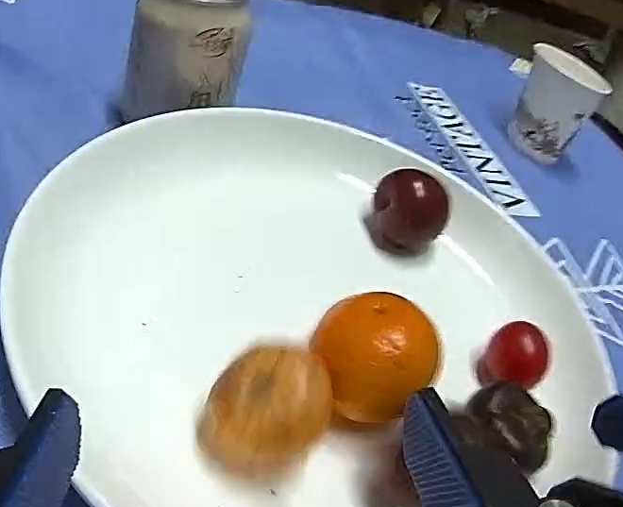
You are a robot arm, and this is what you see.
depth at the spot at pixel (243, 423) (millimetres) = 165
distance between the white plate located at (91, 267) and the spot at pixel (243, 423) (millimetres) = 94
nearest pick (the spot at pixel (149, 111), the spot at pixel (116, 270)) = spot at pixel (116, 270)
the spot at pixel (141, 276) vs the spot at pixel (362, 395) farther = spot at pixel (141, 276)
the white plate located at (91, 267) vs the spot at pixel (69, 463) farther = white plate located at (91, 267)
